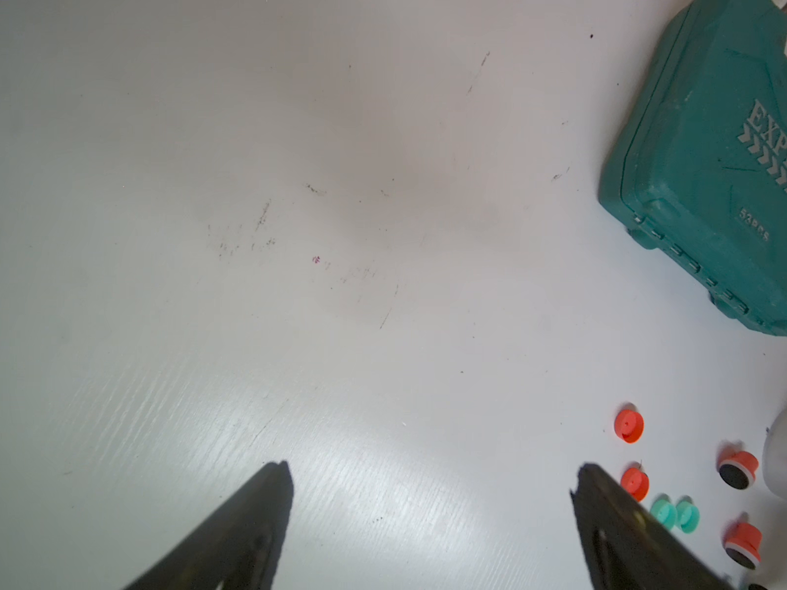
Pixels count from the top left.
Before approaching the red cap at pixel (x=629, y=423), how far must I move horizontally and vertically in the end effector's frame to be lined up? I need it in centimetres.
17.7 right, then 14.4 down
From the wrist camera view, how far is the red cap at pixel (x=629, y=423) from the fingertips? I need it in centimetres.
27.5
